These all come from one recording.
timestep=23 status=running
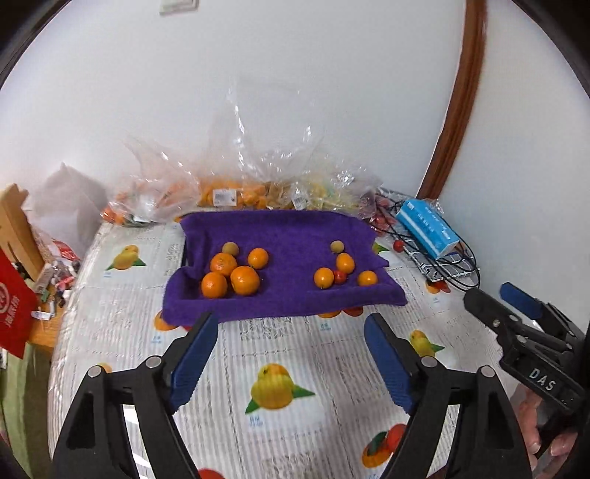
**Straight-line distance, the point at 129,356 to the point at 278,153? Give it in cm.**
39.2 centimetres

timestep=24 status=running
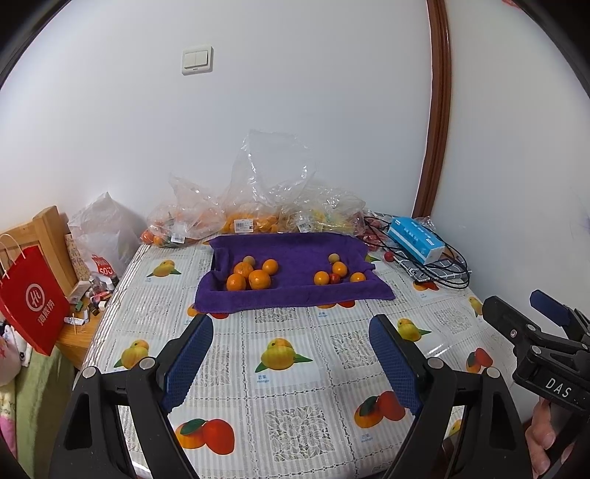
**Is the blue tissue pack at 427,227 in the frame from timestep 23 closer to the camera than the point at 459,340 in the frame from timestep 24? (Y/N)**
N

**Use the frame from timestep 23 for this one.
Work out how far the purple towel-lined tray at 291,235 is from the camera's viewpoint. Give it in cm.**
44.6 centimetres

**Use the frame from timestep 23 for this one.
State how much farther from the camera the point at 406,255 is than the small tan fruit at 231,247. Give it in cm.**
10.2 centimetres

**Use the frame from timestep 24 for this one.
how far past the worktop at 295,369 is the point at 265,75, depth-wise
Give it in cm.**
17.6 centimetres

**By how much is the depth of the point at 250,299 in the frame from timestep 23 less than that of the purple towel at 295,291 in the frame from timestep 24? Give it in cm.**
11.3 centimetres

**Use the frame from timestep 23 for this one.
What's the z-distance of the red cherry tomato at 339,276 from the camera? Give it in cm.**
36.5 centimetres

